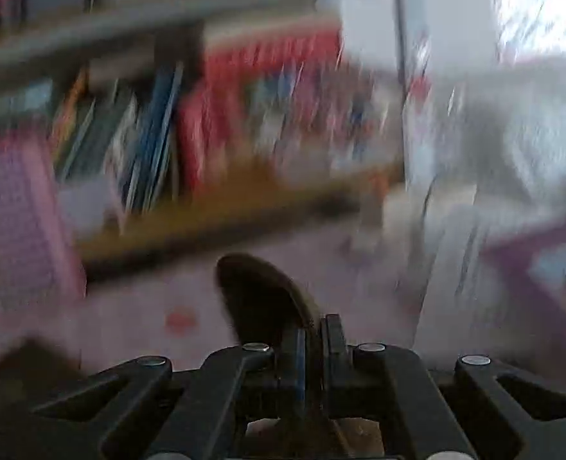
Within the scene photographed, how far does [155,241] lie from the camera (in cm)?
60.0

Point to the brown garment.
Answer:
[263, 297]

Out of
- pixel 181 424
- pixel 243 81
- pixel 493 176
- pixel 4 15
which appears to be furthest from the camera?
pixel 493 176

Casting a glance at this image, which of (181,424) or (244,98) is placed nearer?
(181,424)

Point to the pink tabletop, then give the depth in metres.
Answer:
(119, 323), 0.502 metres

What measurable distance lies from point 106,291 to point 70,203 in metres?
0.121

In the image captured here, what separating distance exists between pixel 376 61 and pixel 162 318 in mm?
478

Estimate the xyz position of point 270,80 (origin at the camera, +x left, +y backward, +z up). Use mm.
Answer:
(19, -644, 207)

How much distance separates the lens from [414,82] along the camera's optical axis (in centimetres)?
60.1

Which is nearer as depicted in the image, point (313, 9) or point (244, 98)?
point (313, 9)

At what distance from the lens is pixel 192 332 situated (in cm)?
47.5

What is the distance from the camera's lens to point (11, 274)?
1.700ft

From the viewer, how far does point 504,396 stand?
6.9cm

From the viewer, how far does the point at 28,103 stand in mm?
489

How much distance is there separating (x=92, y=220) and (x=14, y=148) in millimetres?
139

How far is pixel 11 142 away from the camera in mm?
525

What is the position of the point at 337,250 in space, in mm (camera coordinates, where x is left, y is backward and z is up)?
(-66, -577, -25)

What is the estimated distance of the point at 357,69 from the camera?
25.20 inches

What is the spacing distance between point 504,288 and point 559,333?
0.111 m
